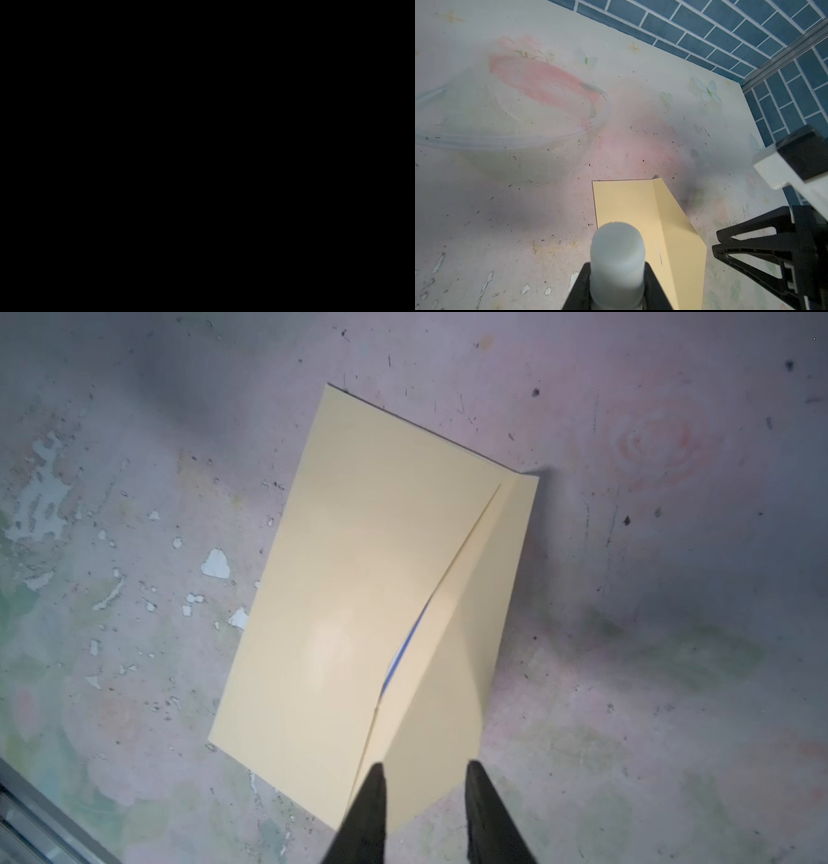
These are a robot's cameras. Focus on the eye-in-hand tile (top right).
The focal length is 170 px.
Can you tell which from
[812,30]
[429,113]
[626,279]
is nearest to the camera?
[626,279]

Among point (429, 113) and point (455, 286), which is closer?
point (455, 286)

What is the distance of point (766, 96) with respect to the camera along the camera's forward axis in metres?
0.644

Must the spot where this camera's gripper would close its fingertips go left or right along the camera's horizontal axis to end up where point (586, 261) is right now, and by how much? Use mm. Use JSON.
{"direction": "left", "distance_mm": 40}

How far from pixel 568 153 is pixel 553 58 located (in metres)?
0.167

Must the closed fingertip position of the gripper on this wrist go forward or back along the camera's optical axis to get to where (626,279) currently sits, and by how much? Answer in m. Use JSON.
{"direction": "back", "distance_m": 0.026}

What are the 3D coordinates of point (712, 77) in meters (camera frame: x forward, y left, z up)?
(0.576, -0.283, 0.221)

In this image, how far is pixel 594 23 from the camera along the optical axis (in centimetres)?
39.7

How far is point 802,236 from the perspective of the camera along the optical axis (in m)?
0.156

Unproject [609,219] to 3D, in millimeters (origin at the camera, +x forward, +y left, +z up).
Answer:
(243, 18, -88)

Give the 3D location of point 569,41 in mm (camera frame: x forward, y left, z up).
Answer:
(342, 100, 199)

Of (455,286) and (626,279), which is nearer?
(626,279)

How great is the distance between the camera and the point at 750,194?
43.7 centimetres

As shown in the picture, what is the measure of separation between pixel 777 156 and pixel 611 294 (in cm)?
16.6

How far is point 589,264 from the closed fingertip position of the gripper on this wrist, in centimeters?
1.4

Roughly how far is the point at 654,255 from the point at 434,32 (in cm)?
41.6

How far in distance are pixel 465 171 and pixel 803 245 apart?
33.7cm

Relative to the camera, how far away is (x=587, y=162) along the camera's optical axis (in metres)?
0.261

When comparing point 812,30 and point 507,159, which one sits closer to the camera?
point 507,159

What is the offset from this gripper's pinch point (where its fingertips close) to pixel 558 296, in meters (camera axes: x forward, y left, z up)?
(0.091, 0.067, -0.090)

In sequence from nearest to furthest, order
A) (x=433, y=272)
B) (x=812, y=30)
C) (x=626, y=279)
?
(x=626, y=279) → (x=433, y=272) → (x=812, y=30)

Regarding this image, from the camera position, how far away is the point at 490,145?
21.0 centimetres

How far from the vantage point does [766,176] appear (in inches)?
6.16

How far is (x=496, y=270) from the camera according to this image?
6.54 inches

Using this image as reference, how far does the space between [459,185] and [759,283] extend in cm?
33.3

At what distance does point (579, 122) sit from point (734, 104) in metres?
0.538

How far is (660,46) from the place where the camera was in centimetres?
51.6
